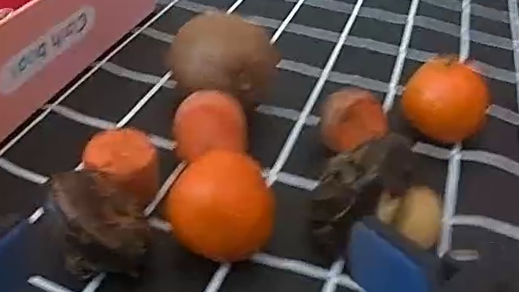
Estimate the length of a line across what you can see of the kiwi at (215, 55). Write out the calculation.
Physical size ≈ 5.1 cm
Edges: (171, 45), (275, 69)
Apparent size = √((275 − 171)² + (69 − 45)²) = 107 px
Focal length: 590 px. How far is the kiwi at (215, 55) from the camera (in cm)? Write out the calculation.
Depth = focal length × physical size / apparent size = 590 × 5.1 / 107 = 28.1 cm
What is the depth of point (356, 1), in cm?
40.7
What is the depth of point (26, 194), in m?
0.24
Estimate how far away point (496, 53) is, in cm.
34.7
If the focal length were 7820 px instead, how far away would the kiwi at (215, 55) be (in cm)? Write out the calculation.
Depth = focal length × physical size / apparent size = 7820 × 5.1 / 107 = 372.7 cm
